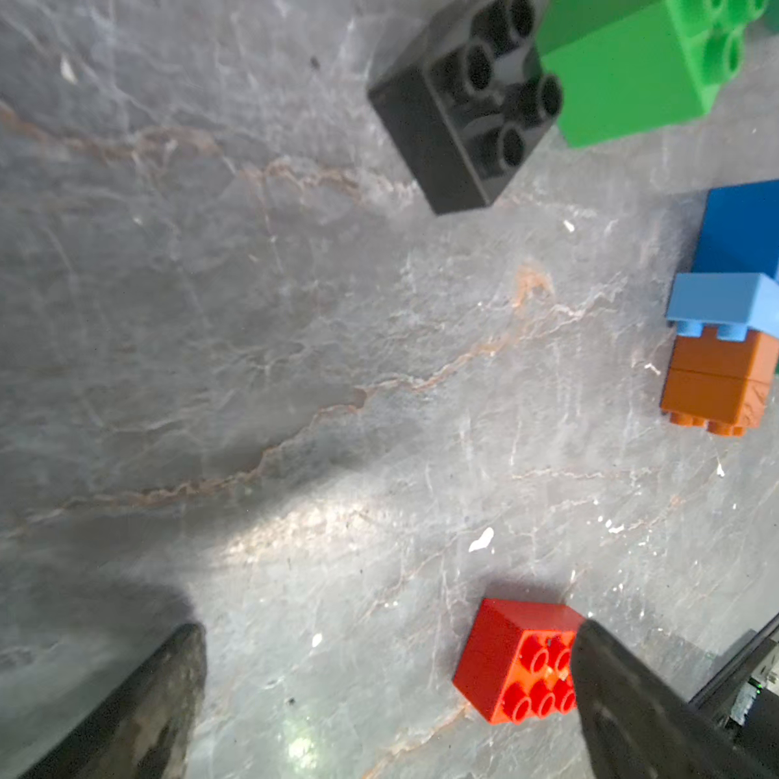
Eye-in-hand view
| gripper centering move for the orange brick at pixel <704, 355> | right by 145 mm / up by 13 mm |
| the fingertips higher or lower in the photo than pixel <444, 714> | higher |
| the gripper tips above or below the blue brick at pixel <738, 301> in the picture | below |
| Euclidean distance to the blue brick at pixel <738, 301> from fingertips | 185 mm |
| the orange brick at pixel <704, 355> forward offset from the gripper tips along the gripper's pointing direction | 122 mm |
